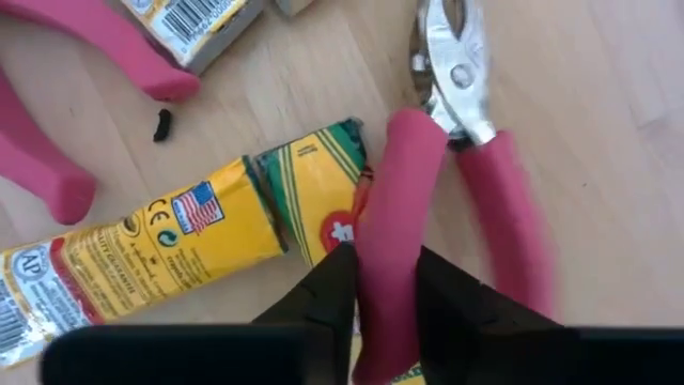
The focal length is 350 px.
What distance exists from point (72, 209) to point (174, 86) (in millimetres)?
51

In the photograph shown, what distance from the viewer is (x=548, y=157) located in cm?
14.1

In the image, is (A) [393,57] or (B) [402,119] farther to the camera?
(A) [393,57]

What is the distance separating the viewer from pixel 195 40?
0.11m

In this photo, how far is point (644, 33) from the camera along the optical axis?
14.4cm

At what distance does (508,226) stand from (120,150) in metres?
0.14

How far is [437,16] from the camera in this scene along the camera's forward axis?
0.373ft

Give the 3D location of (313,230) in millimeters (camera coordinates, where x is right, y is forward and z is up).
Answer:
(-10, 112, -12)

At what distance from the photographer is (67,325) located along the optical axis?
108 mm

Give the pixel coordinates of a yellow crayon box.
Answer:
(160,257)

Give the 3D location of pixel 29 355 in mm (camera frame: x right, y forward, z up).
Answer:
(-100, 108, -52)

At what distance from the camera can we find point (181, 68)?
0.380 ft

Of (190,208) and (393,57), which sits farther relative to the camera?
(393,57)

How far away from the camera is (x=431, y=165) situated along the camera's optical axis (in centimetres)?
9.6

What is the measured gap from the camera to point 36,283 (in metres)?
0.10

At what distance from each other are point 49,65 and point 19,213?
0.05 metres

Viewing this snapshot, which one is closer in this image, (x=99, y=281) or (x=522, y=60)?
(x=99, y=281)

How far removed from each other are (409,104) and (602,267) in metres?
0.11
